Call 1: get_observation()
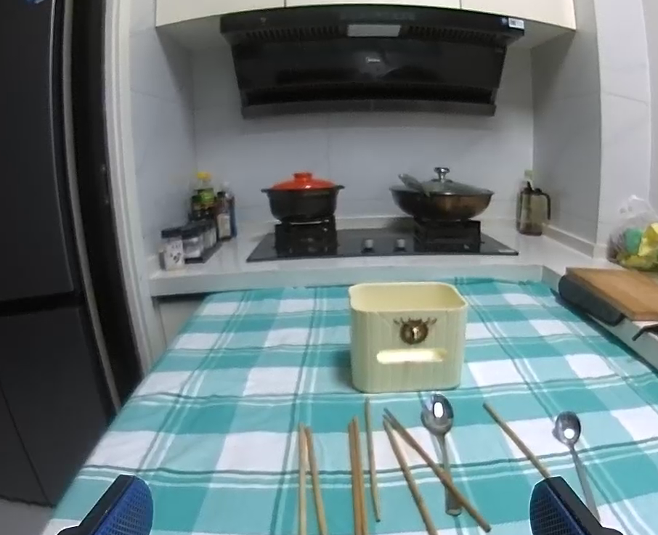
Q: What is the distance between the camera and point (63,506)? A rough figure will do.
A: 15 inches
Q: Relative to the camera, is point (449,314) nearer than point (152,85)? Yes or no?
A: yes
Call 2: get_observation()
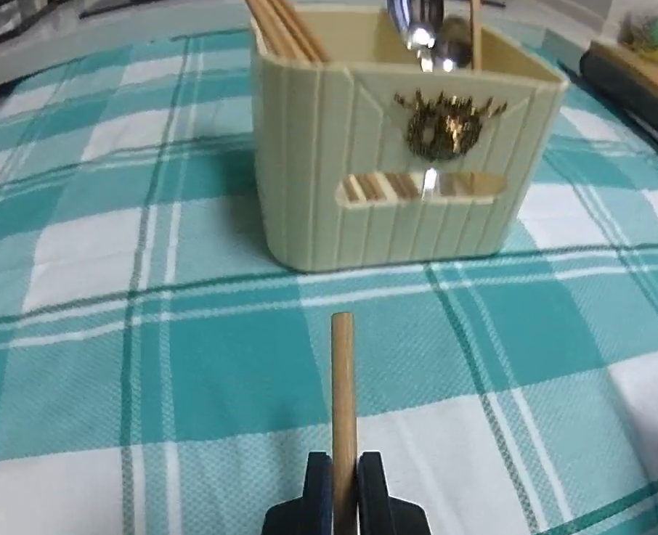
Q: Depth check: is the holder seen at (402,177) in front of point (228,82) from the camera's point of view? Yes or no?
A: yes
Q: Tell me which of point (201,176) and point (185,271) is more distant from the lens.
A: point (201,176)
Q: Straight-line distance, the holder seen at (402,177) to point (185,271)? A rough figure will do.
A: 5 inches
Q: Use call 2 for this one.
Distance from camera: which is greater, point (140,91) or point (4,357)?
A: point (140,91)
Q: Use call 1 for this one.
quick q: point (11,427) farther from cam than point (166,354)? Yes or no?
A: yes
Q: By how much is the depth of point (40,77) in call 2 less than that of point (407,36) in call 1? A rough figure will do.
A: 30 inches
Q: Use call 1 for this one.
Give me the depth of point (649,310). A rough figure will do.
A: 26 inches
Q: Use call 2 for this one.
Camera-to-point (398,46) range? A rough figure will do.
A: 11 inches
